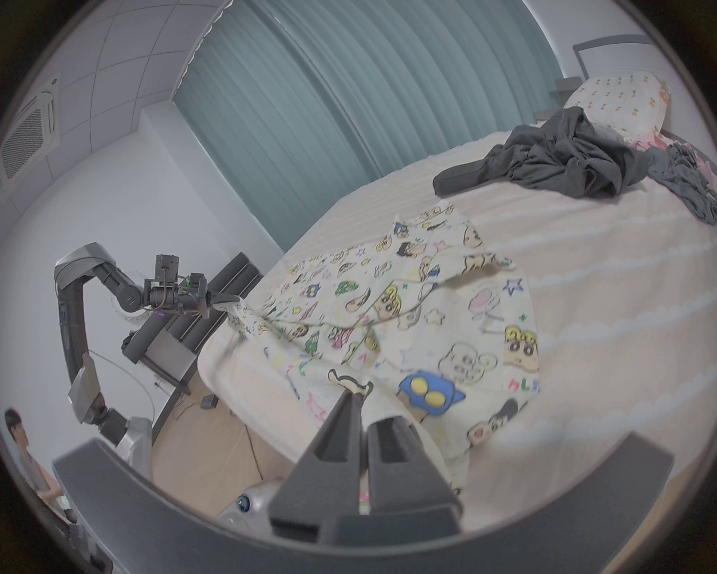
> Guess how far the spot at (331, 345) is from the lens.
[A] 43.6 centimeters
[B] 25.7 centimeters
B
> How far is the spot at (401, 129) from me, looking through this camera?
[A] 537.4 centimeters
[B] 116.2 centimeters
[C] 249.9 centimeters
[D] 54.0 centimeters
B
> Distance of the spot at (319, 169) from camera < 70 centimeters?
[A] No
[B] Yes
A
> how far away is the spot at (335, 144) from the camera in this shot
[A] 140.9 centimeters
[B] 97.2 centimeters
A
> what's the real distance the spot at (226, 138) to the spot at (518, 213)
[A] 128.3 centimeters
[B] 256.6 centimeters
B
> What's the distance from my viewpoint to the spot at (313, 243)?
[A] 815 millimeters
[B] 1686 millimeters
A
